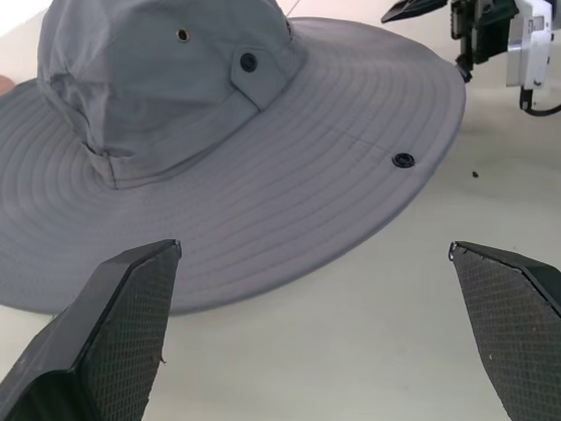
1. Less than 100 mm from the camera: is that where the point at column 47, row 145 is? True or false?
False.
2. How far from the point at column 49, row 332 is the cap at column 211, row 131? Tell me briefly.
170 mm
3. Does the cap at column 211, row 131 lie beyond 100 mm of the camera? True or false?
True.
